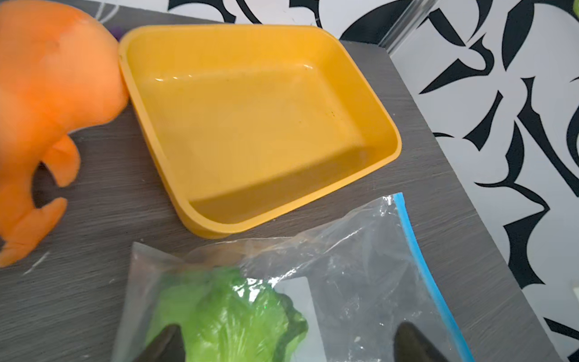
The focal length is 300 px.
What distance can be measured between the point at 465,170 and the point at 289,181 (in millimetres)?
462

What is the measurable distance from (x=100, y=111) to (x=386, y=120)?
0.374 meters

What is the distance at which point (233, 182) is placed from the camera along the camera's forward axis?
370 millimetres

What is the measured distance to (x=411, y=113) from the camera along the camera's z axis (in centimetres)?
65.3

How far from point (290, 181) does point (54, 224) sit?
258 millimetres

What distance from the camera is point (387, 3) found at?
0.650 meters

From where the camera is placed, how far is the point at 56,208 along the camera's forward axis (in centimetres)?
25.6

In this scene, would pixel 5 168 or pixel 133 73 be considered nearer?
pixel 5 168

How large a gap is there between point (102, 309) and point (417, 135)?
589 mm

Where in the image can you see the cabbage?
(231, 332)

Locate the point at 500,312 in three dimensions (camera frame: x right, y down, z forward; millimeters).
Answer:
(334, 195, 493)

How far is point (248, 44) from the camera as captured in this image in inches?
16.96

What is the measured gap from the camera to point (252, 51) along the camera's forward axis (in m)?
0.444

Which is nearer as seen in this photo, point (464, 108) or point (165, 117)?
point (165, 117)

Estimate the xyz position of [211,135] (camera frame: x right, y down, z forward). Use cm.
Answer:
(-10.1, -5.6, 38.5)

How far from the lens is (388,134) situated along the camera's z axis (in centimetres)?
45.7

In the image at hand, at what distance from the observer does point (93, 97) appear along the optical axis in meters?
0.273

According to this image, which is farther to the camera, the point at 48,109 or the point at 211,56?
the point at 211,56
